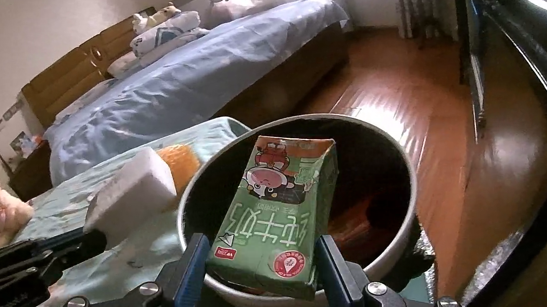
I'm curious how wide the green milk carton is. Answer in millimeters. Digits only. 50
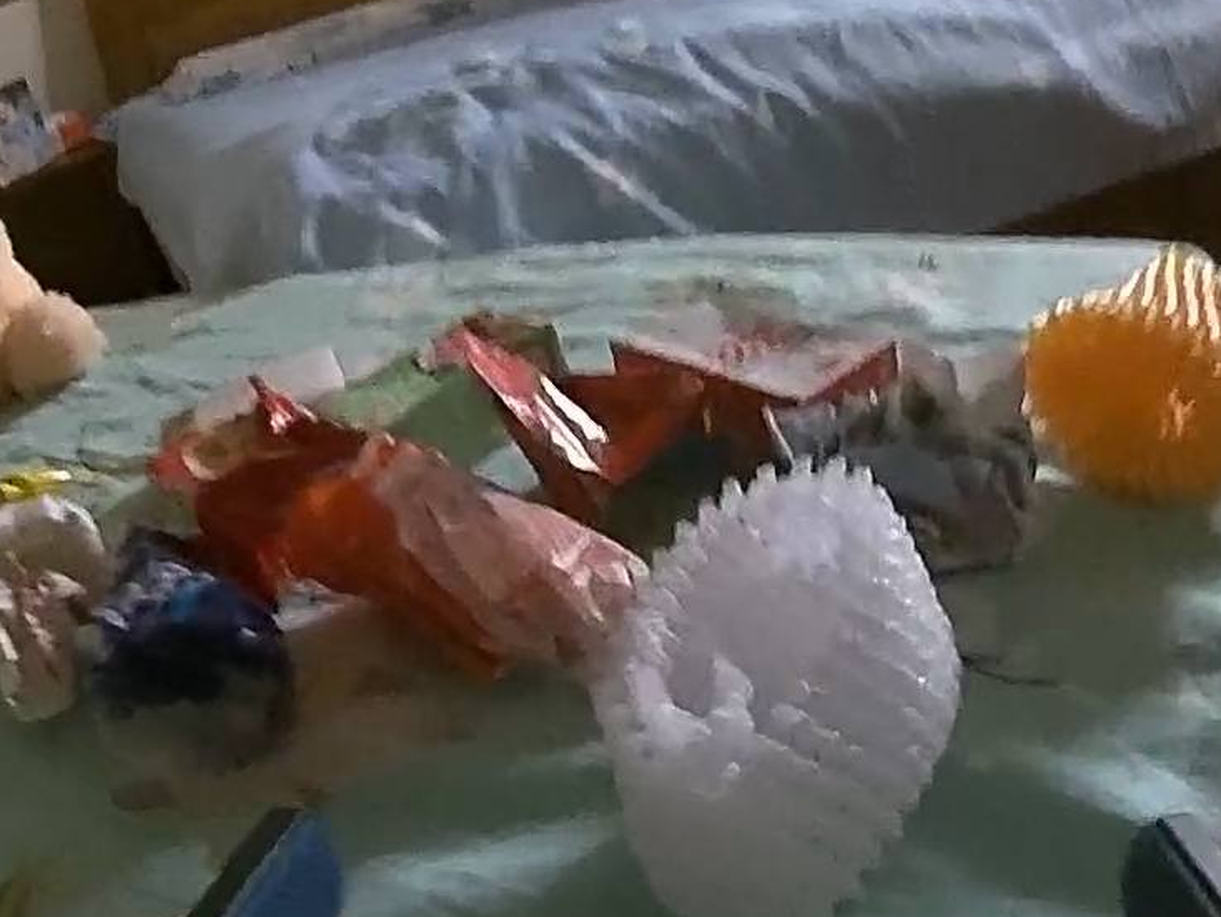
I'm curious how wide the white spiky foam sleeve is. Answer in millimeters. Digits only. 62
